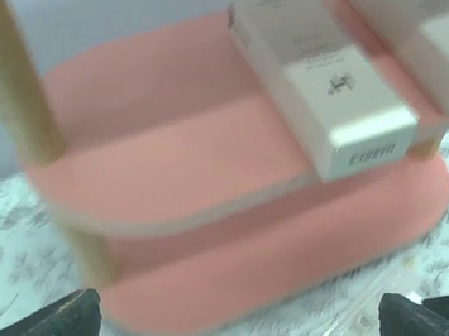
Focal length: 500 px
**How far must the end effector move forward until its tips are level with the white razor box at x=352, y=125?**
15.3 cm from the fingertips.

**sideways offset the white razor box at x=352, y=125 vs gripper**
6.3 cm right to line up with the white razor box at x=352, y=125.

